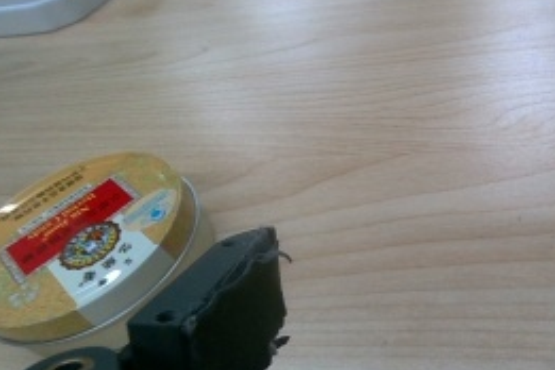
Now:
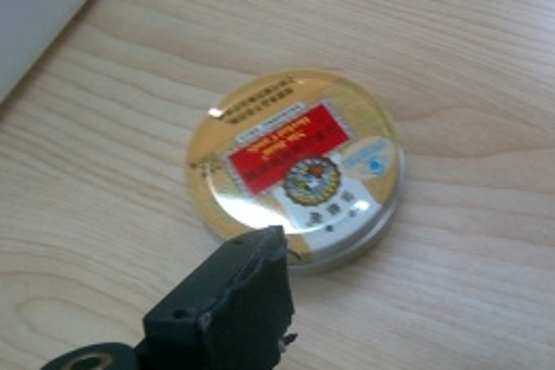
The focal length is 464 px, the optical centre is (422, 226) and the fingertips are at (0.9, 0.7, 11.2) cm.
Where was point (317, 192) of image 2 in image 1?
[94, 253]
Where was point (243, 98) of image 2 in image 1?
[32, 195]
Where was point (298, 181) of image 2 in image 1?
[76, 249]
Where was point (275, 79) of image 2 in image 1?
[68, 172]
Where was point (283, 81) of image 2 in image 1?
[75, 172]
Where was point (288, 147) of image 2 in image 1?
[69, 223]
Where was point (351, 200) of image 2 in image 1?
[129, 250]
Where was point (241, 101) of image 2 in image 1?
[30, 198]
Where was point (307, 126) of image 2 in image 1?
[92, 201]
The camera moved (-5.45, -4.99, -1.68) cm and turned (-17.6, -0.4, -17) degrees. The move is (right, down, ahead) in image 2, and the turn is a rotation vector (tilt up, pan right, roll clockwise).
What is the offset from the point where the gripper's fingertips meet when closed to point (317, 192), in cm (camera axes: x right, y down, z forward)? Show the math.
Match in image 1: (94, 253)
Lens distortion: small
With the camera's turn undone = (94, 253) rotated by (17.6, 0.4, 17) degrees = (107, 6)
Parallax in x = 107 - 317 = -210 px
Pixels from centre = 107 - 422 = -315 px
Depth = (focal length · move right - pixels from centre · move ahead) / parallax = (464 · (-5.45) - (-315) · (-1.68)) / (-210) = (-2528.8 - 529.2) / (-210) = -3058 / (-210) = 14.6 cm
Right of the camera = (x - centre x) · depth / focal length = (317 - 422) · 14.6 / 464 = -3.3 cm
Down from the camera = (y - centre y) · depth / focal length = (192 - 226) · 14.6 / 464 = -1.1 cm
From the fingertips = (right, down, depth) - fingertips = (-3.3, -1.1, 14.6) - (0.9, 0.7, 11.2) = (-4.2, -1.8, 3.4) cm
Between the fingers? no
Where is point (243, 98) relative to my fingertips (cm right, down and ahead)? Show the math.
Match in image 1: (32, 195)
Lens distortion: small
With the camera's turn undone = (32, 195) rotated by (17.6, 0.4, 17) degrees = (45, -83)
Parallax in x = 45 - 243 = -198 px
Pixels from centre = 45 - 422 = -377 px
Depth = (focal length · move right - pixels from centre · move ahead) / parallax = (464 · (-5.45) - (-377) · (-1.68)) / (-198) = (-2528.8 - 633.36) / (-198) = -3162.16 / (-198) = 16.0 cm
Right of the camera = (x - centre x) · depth / focal length = (243 - 422) · 16.0 / 464 = -6.2 cm
Down from the camera = (y - centre y) · depth / focal length = (98 - 226) · 16.0 / 464 = -4.4 cm
From the fingertips = (right, down, depth) - fingertips = (-6.2, -4.4, 16.0) - (0.9, 0.7, 11.2) = (-7.1, -5.1, 4.8) cm
Between the fingers? no
